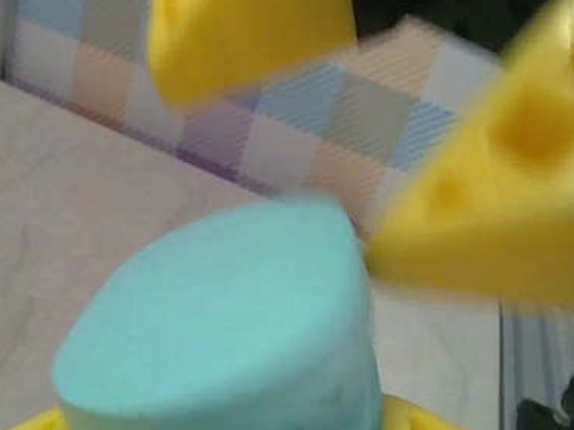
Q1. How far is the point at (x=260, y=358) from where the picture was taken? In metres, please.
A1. 0.066 m

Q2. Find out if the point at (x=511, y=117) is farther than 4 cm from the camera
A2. yep

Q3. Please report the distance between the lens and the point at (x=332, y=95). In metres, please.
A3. 0.723 m

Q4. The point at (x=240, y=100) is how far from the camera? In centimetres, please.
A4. 75.8 cm

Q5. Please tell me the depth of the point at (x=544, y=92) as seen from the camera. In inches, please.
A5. 3.3 in

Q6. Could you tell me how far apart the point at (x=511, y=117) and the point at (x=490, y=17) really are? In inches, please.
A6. 3.0 in

